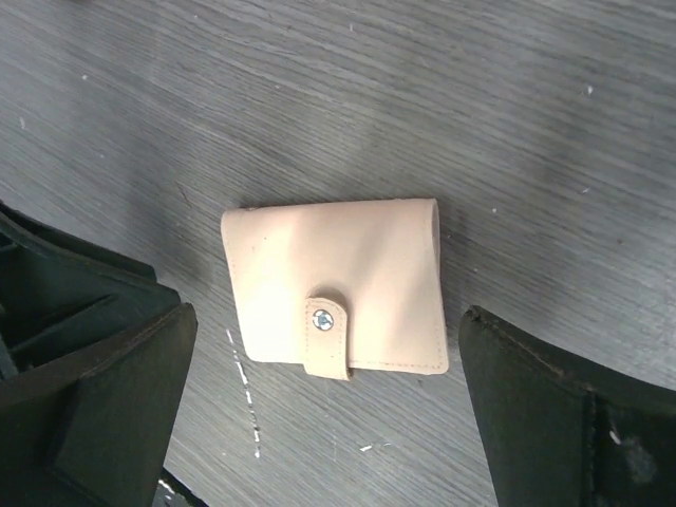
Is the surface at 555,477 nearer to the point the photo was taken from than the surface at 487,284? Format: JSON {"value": true}
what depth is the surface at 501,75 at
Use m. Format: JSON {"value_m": 0.172}
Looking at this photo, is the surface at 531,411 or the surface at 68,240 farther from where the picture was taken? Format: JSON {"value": "surface at 68,240"}
